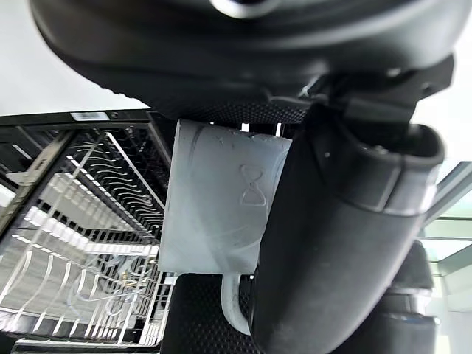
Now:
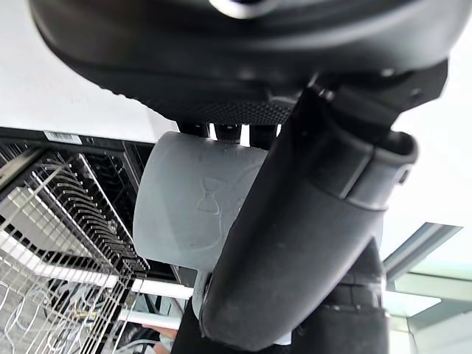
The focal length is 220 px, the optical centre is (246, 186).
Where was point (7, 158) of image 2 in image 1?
[41, 145]
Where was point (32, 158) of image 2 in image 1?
[65, 141]
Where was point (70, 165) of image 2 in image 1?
[101, 144]
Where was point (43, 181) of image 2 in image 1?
[79, 164]
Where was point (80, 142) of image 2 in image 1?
[106, 118]
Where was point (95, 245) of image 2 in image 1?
[134, 219]
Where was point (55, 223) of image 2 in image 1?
[96, 203]
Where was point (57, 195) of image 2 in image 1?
[94, 175]
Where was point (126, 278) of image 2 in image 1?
hidden
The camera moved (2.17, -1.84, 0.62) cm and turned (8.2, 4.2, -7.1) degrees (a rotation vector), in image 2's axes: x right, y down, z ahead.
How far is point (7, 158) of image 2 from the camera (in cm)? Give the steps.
Same point in image 1: (41, 145)
Lens distortion: too large to triangulate
Depth ≈ 39.3 cm
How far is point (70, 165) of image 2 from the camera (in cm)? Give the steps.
Same point in image 1: (101, 144)
Lens distortion: small
Corrected for the turn = (101, 144) rotated by (-8.2, -4.2, 7.1) degrees = (85, 156)
Disparity in x = 85 - 70 = 15 px
Pixels from centre = 85 - 246 = -161 px
Depth = (focal length * move right - pixels from centre * move ahead) / disparity = (220 * 2.17 - (-161) * 0.62) / 15 = (477.4 - (-99.82)) / 15 = 577.22 / 15 = 38.5 cm
